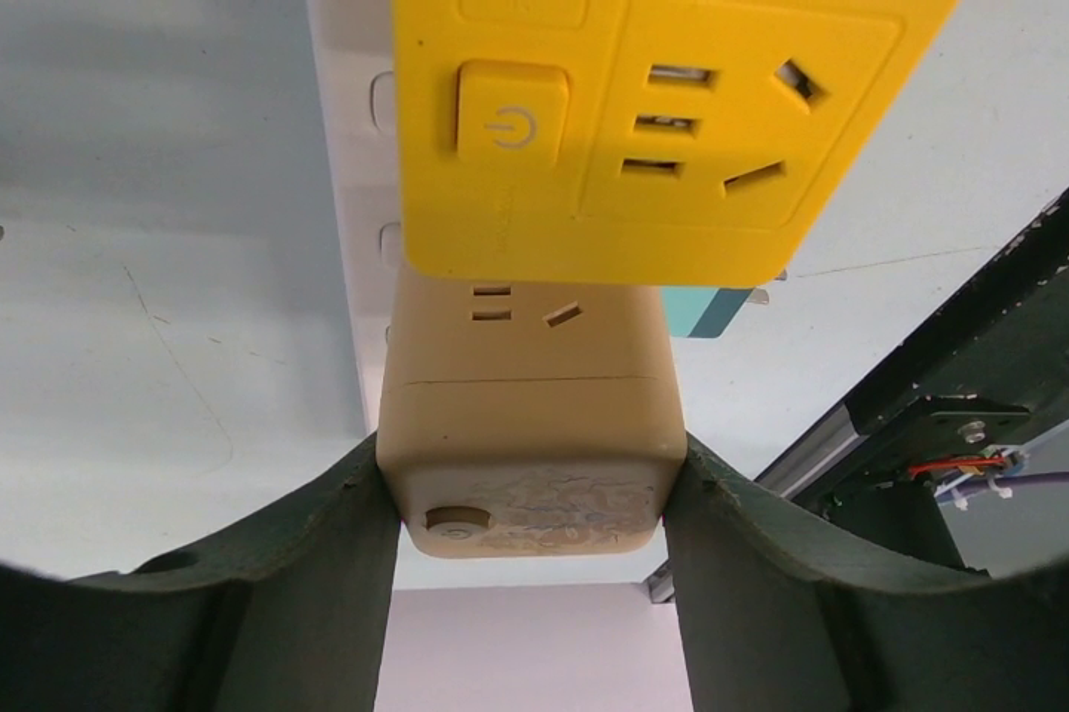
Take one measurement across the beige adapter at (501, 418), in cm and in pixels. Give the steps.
Real size: about 5.4 cm
Endpoints: (380, 407), (685, 435)
Size in the image = sqrt((685 - 380)^2 + (435 - 407)^2) = 306 px
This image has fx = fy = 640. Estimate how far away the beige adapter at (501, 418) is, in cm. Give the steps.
Depth = focal length * real size / size in the image = 640 * 5.4 / 306 = 11.3 cm
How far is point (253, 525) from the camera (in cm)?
8.7
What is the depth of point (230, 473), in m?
0.337
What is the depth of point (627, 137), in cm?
7.6
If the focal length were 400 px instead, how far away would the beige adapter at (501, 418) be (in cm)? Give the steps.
Depth = focal length * real size / size in the image = 400 * 5.4 / 306 = 7.1 cm
